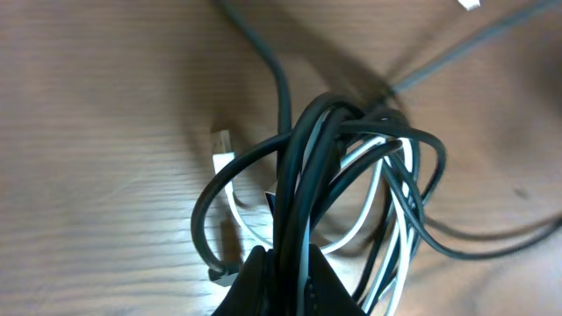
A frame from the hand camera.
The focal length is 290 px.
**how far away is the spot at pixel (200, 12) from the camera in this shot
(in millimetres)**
approximately 148 mm

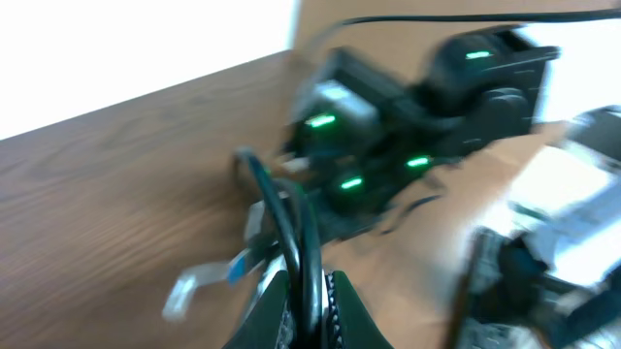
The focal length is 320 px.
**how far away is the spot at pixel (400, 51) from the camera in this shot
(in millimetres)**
approximately 869 mm

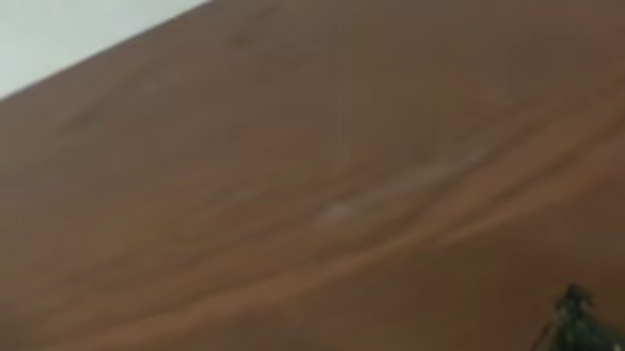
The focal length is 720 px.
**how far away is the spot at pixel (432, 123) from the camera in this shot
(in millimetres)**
approximately 383 mm

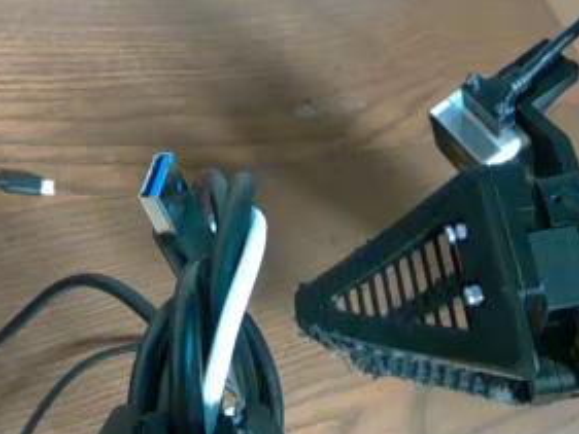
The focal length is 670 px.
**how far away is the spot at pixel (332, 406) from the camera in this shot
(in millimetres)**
approximately 444 mm

